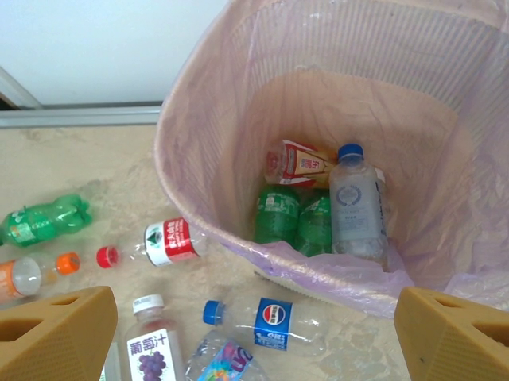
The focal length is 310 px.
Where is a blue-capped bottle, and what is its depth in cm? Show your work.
Location: (276, 325)
Edge pixels: (204, 315), (326, 333)
Apparent size = √((326 − 204)² + (333 − 315)²) = 123 px
Actual size ≈ 15.7 cm
Distance from the camera = focal length × actual size / apparent size = 310 × 15.7 / 123 = 39.6 cm
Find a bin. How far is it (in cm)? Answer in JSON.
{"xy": [402, 78], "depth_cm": 30.9}
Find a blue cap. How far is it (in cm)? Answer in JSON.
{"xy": [215, 307], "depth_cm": 40.7}
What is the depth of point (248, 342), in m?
0.40
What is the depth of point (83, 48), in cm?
56.5
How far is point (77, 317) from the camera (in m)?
0.08
